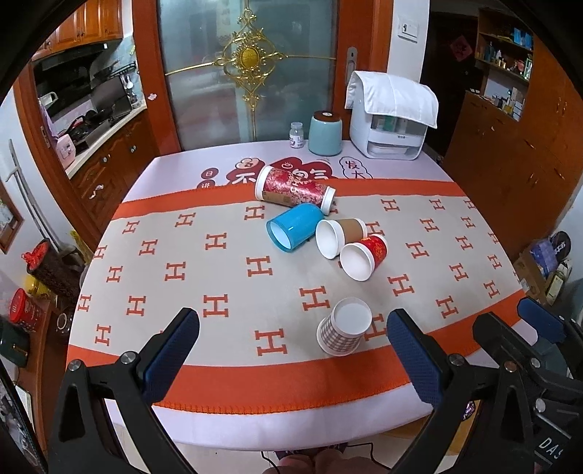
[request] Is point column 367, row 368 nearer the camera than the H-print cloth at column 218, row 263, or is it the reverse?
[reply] Point column 367, row 368
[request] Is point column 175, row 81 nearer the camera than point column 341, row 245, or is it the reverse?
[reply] Point column 341, row 245
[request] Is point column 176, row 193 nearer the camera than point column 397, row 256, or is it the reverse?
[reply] Point column 397, row 256
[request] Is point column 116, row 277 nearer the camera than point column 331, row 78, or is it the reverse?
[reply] Point column 116, row 277
